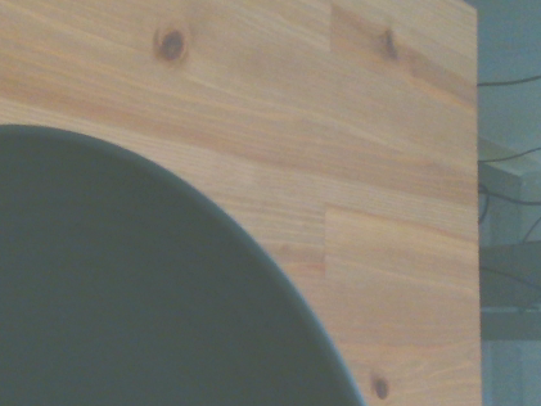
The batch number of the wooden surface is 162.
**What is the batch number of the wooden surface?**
The batch number of the wooden surface is 162.

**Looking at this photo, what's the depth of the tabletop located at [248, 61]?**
433 mm.

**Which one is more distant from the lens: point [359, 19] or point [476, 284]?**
Point [476, 284].

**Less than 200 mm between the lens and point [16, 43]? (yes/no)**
No.

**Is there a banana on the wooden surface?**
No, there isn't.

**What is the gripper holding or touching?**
No gripper can be seen.

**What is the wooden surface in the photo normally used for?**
It is normally used for putting things on.

